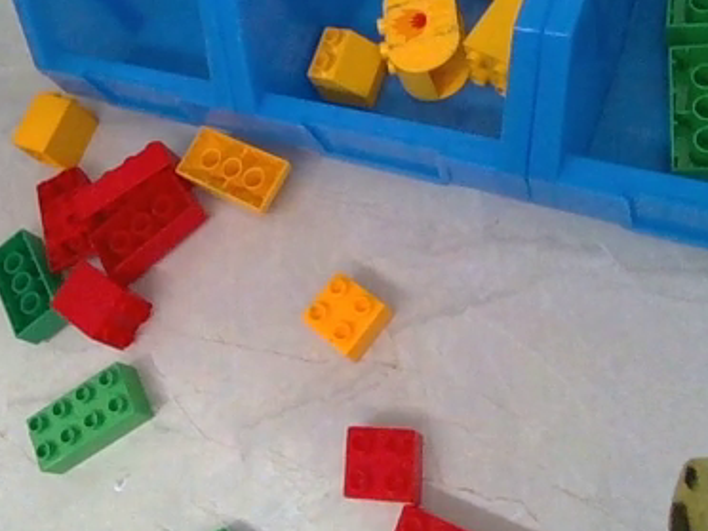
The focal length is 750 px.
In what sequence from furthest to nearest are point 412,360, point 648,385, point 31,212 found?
point 31,212 > point 412,360 > point 648,385

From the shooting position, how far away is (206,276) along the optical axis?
1.384 feet

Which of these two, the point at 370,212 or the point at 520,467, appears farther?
the point at 370,212

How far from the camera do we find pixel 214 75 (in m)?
0.374

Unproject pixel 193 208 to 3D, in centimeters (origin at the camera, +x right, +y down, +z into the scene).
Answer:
(-9.0, -3.2, 41.4)

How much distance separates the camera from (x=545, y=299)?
36.4 centimetres

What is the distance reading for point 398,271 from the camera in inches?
15.34

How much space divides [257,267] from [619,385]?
0.191m

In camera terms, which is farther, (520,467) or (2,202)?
(2,202)

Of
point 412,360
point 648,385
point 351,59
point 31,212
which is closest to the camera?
point 648,385

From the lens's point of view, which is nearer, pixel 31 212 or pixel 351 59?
pixel 351 59

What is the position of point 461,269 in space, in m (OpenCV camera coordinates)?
(0.053, 0.001, 0.381)

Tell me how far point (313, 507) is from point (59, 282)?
201 mm

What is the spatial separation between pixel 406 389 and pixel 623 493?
103 mm

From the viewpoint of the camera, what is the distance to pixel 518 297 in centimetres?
36.8

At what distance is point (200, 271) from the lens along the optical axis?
42.4 cm

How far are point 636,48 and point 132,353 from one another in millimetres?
315

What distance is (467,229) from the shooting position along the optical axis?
0.386 metres

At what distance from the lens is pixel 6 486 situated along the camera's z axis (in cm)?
41.6

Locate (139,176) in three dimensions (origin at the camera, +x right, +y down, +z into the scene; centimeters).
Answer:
(-12.3, -5.1, 41.9)

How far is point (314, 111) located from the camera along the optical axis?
367mm

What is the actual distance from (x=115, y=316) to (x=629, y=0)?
1.017ft

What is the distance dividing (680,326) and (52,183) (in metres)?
0.359
